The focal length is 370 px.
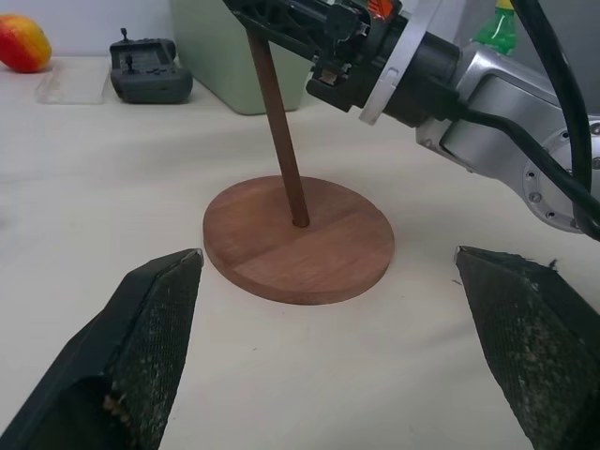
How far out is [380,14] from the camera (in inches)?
6.81

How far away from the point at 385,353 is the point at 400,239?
111 millimetres

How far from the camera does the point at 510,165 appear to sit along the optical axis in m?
0.194

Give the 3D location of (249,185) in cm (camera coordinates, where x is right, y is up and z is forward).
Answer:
(-4.1, 3.7, 31.2)

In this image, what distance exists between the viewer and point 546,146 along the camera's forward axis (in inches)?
7.03

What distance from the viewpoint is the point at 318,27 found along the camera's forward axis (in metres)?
0.180

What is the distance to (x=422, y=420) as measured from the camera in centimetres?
17.1

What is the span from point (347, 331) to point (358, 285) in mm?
32

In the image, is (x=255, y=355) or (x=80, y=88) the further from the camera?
(x=80, y=88)

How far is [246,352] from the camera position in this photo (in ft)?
0.639

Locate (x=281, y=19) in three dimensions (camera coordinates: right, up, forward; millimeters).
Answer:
(-9, 107, 186)

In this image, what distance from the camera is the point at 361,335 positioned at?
0.212m

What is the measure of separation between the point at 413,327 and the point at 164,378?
178 mm

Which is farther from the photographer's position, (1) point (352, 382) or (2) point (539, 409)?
(1) point (352, 382)

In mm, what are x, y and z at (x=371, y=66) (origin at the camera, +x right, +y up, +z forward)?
(36, 81, 182)

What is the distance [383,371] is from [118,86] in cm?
43.4

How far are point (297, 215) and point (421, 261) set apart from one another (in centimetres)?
9.7

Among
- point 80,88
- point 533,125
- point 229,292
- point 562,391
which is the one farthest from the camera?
point 80,88

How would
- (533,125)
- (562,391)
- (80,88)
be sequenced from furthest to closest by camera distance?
(80,88) → (533,125) → (562,391)

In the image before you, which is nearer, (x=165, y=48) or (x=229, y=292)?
(x=229, y=292)

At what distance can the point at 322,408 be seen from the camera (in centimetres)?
17.3

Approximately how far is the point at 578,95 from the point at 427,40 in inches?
2.86

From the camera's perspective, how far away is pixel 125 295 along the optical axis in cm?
7.0
